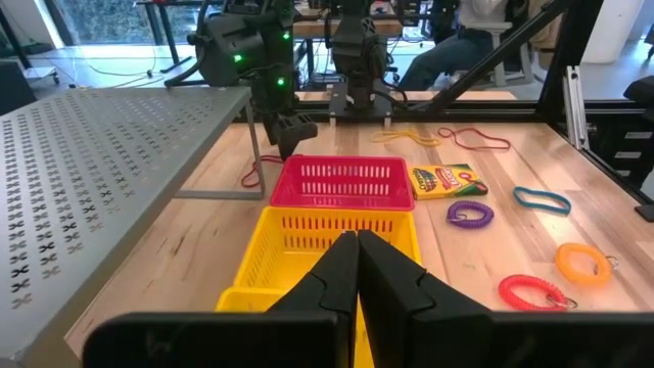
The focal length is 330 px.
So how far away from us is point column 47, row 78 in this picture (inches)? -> 144.6
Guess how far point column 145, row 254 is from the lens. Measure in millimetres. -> 377
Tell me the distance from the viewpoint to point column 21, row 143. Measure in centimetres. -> 27.5
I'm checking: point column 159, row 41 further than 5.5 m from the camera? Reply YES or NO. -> NO
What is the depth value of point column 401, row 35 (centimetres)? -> 178.0
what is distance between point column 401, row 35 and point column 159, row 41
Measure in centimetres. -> 353.9
